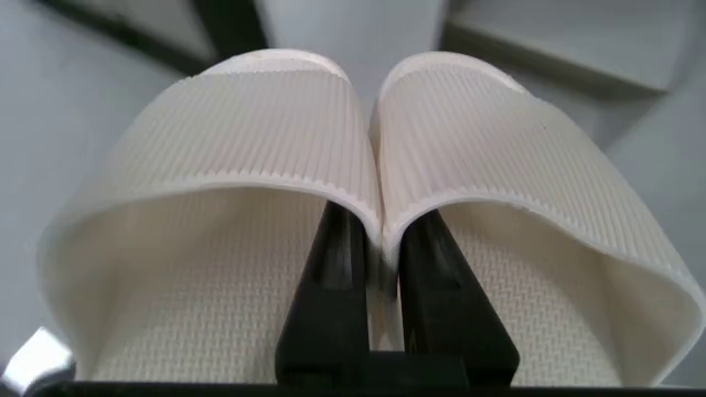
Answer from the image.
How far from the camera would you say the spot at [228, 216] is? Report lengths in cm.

16.1

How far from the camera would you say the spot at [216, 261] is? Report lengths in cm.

15.0

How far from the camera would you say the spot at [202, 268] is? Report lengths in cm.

14.8

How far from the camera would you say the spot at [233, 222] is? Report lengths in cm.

16.0

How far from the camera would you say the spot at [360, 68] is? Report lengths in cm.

54.8

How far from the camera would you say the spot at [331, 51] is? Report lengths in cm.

54.7

